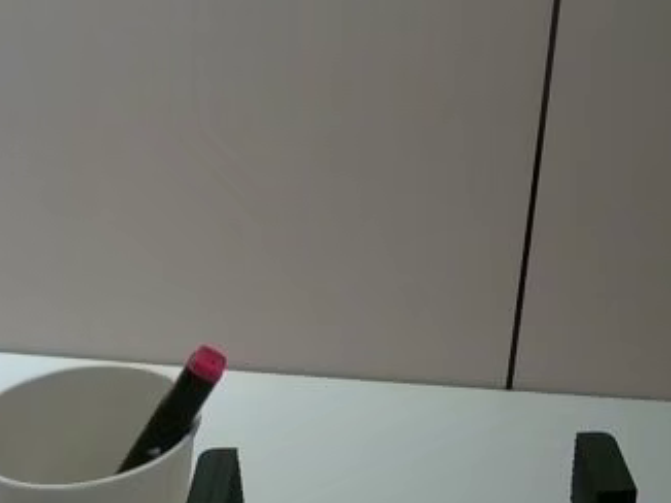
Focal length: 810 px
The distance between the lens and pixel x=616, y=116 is 484 mm.
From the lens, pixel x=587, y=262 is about 524 mm away.
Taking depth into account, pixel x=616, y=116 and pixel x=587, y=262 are 99 mm apart.
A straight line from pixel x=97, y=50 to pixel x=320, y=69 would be 138 mm long.
